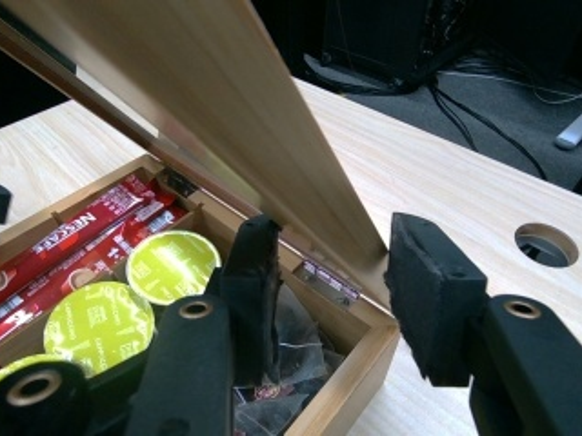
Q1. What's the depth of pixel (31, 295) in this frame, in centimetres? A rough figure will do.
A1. Pixel (31, 295) sits about 23 cm away.

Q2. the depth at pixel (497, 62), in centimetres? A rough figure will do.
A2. 191 cm or so.

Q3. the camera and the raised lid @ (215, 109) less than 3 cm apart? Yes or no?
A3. No.

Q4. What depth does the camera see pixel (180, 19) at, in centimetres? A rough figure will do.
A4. Pixel (180, 19) sits about 4 cm away.

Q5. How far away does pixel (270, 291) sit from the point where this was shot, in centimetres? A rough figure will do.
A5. Depth: 8 cm.

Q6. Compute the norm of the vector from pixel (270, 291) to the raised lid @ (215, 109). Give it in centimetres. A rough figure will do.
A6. About 4 cm, straight-line.

